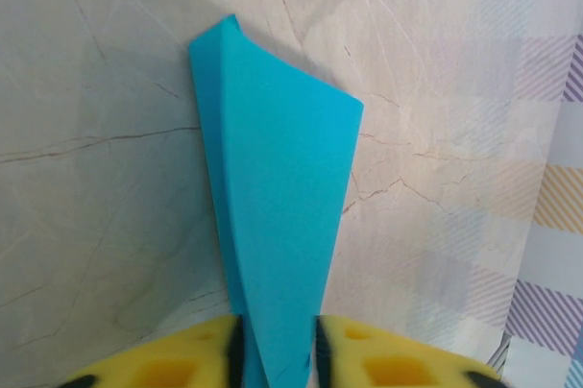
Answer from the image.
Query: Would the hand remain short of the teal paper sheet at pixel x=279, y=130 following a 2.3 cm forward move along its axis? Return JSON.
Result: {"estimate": true}
